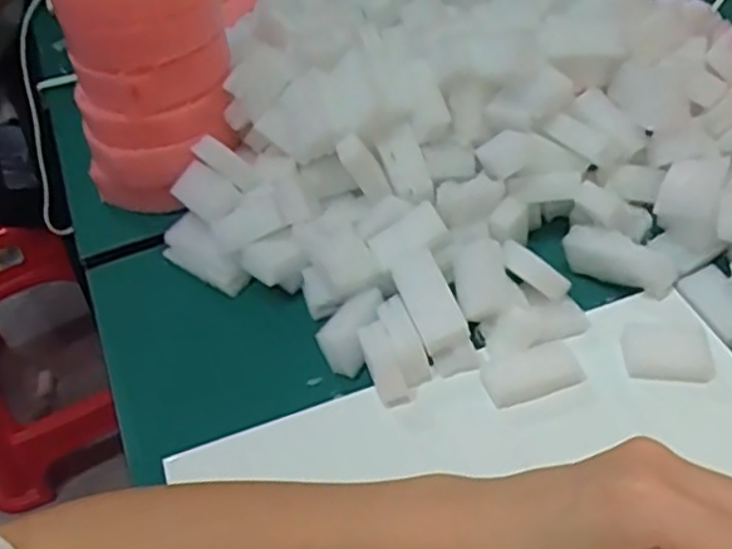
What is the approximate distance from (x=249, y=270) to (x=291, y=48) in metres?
0.146

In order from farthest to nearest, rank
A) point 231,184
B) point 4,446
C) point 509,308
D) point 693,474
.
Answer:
1. point 4,446
2. point 231,184
3. point 509,308
4. point 693,474

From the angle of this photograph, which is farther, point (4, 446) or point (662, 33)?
point (4, 446)

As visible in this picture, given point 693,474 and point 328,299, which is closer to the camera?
point 693,474

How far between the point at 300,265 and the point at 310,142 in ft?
0.293

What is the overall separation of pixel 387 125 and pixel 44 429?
92.2 cm

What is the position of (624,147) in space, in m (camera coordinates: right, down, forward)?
(0.157, -0.077, 0.477)

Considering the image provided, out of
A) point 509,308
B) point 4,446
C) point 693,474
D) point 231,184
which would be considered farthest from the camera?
point 4,446

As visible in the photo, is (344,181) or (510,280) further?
(344,181)

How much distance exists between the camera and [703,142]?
470 mm

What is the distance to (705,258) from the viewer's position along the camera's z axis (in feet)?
1.492

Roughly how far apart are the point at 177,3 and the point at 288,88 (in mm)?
88

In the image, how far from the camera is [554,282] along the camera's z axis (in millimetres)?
436

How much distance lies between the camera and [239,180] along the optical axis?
0.501m

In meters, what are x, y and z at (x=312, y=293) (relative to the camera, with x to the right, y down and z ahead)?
(-0.032, 0.011, 0.471)

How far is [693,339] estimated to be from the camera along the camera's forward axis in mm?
417

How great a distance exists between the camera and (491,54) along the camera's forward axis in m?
0.481

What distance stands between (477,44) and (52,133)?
16.94 inches

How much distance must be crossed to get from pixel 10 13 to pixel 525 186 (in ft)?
1.966

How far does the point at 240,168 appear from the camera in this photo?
50.4cm

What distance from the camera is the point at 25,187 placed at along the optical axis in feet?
2.953

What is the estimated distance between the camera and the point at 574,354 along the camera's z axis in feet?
1.373

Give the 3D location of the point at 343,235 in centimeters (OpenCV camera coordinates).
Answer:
(-1.3, -2.3, 46.1)
